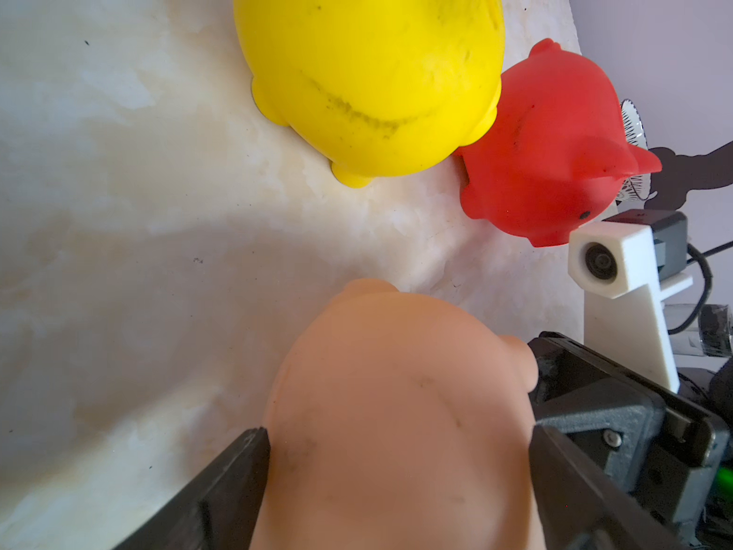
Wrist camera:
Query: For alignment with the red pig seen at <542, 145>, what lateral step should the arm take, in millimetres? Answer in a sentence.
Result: Seen from the wrist camera, the red pig seen at <542, 145> is offset from the fingertips by 87 millimetres right.
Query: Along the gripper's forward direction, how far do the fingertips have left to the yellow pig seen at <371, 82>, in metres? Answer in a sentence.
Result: The yellow pig seen at <371, 82> lies ahead of the gripper tips, along the gripper axis, by 0.062 metres.
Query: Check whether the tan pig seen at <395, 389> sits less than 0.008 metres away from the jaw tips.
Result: no
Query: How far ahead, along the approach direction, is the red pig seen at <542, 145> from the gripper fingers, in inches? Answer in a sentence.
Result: Along the tool axis, the red pig seen at <542, 145> sits beyond the tool tip by 5.3 inches.
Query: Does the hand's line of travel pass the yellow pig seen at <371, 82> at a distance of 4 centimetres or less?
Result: no
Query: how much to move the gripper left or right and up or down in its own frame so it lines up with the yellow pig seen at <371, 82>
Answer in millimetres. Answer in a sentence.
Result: The sideways and vertical offset from the gripper's axis to the yellow pig seen at <371, 82> is 8 millimetres left and 93 millimetres up.
